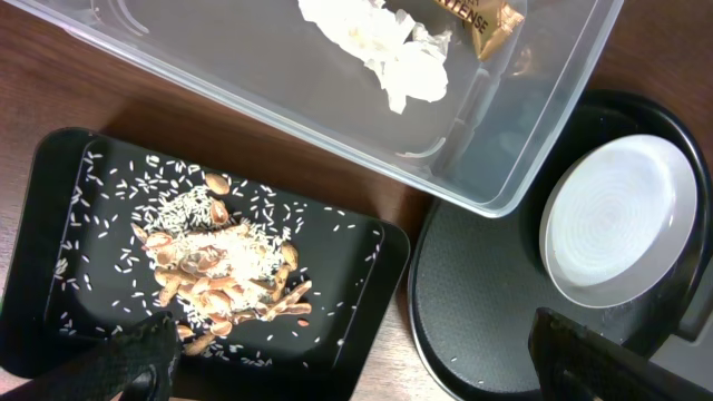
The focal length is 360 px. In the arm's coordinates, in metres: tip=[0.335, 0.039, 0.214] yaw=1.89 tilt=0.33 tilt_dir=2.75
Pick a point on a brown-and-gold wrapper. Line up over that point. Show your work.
Brown-and-gold wrapper: at (491, 18)
Going straight down, the gripper lands at: (299, 186)
Offset right in the image: about 0.148 m
Offset up in the image: about 0.135 m
Image right, in the arm's axes = (cos(yaw), sin(yaw)) = (cos(1.89), sin(1.89)) = (-0.314, 0.949)
Image up, in the arm's axes = (-sin(yaw), cos(yaw)) = (-0.949, -0.314)
Move = offset right * image right + offset up * image up = 0.148 * (-0.314, 0.949) + 0.135 * (-0.949, -0.314) = (-0.175, 0.098) m
Goal = tip + move = (0.335, 0.039) + (-0.175, 0.098) = (0.160, 0.137) m
Distance to move = sqrt((-0.175)^2 + 0.098^2) = 0.201 m
Lined up before the move (within 0.02 m)? 0.201 >= 0.02, so no
